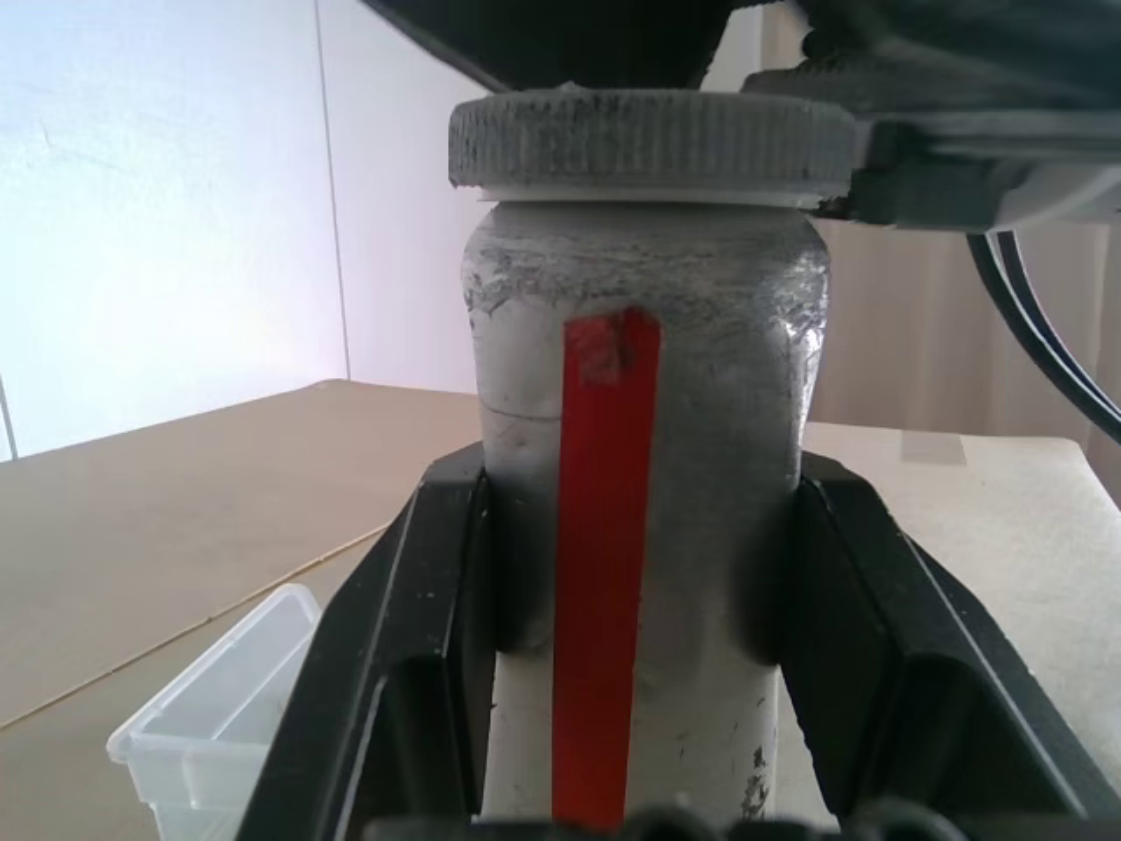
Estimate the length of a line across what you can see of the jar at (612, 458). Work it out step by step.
Real size ≈ 3.5 cm
Opposite edges: (486, 463), (799, 452)
Size in the image = √((799 - 486)² + (463 - 452)²) = 313 px
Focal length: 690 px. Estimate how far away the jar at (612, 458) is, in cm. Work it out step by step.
Depth = focal length · real size / size in the image = 690 · 3.5 / 313 = 7.7 cm
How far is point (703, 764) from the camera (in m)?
0.084
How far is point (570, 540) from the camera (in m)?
0.074
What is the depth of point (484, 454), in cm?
8.2
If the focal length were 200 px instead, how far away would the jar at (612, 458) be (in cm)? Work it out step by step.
Depth = focal length · real size / size in the image = 200 · 3.5 / 313 = 2.2 cm
